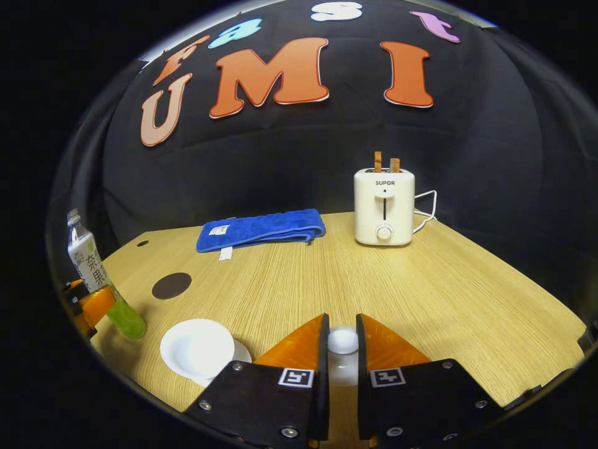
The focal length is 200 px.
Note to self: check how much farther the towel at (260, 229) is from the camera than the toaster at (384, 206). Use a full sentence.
Along the depth axis, the towel at (260, 229) lies beyond the toaster at (384, 206) by 6.2 inches.
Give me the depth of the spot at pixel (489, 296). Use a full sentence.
The distance between the lens and the spot at pixel (489, 296) is 6.4 inches.
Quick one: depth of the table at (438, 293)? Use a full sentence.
In this image, the depth of the table at (438, 293) is roughly 8.4 inches.
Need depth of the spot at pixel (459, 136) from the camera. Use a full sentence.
From where the picture was taken, the spot at pixel (459, 136) is about 17.9 inches away.
